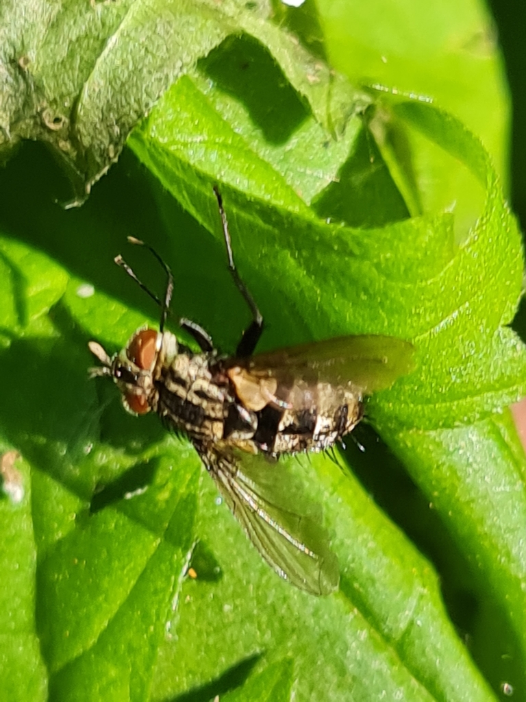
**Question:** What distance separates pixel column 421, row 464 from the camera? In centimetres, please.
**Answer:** 4.8

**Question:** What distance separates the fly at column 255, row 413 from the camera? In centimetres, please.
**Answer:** 4.6

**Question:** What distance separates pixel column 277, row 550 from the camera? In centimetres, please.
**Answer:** 4.5

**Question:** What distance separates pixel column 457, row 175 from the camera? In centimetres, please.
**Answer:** 5.1

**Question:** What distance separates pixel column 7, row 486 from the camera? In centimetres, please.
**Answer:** 4.5

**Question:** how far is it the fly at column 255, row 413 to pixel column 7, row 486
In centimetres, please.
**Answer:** 0.9

